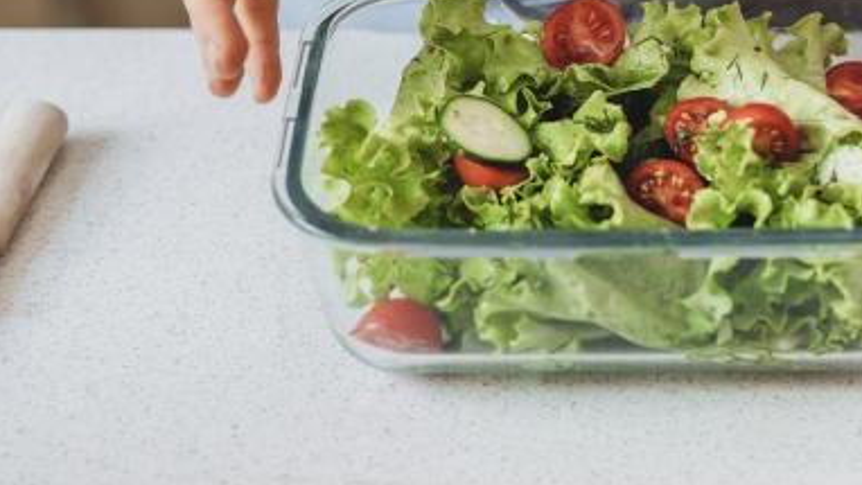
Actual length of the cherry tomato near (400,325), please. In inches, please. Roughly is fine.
1 in
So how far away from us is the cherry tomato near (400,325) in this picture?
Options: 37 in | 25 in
25 in
